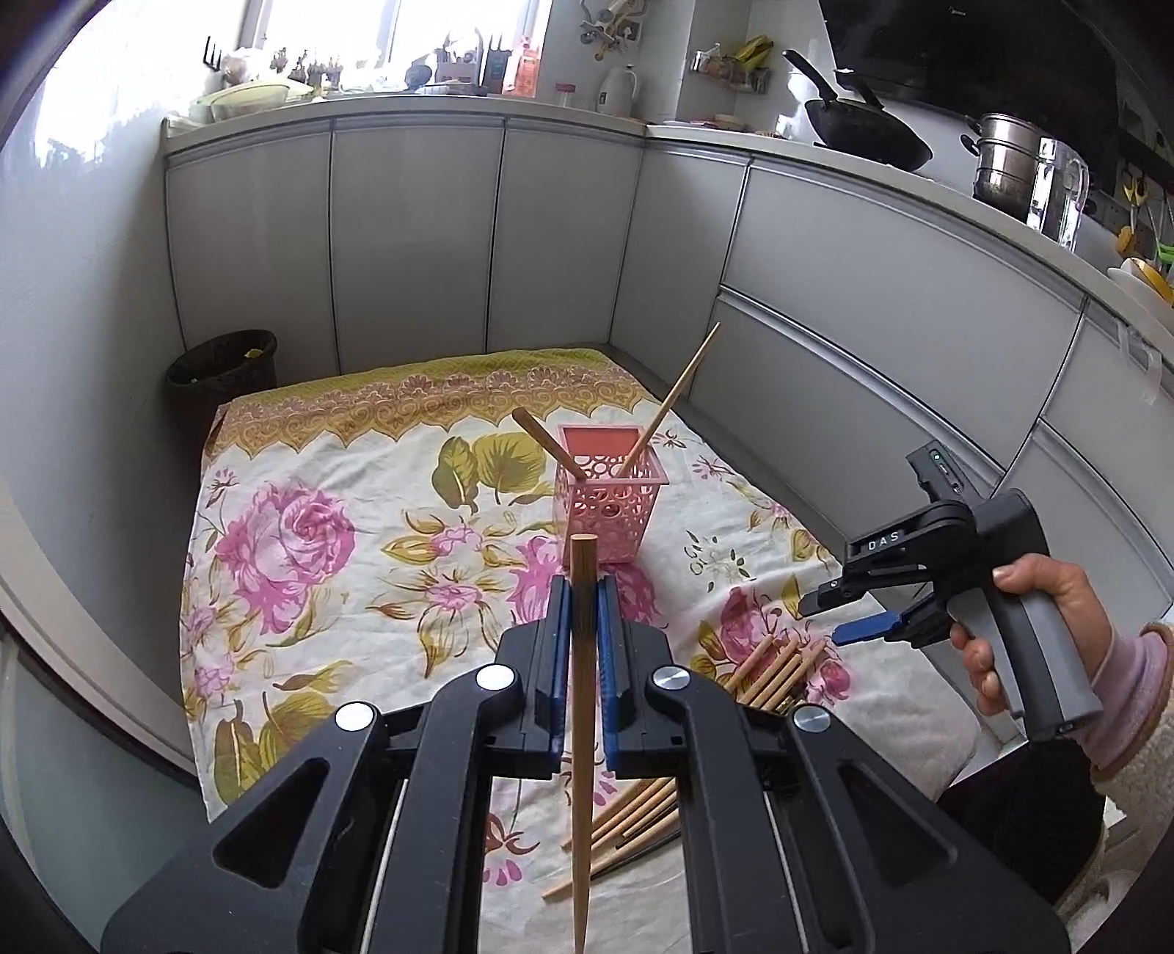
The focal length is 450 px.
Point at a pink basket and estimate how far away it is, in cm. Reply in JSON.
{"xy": [613, 508], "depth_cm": 35.6}
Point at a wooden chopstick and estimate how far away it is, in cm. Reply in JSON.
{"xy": [666, 405], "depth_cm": 36.1}
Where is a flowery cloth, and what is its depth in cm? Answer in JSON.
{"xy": [373, 531], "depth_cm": 37.7}
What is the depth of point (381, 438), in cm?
47.6
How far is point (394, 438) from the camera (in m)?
0.482
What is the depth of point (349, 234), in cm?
79.6
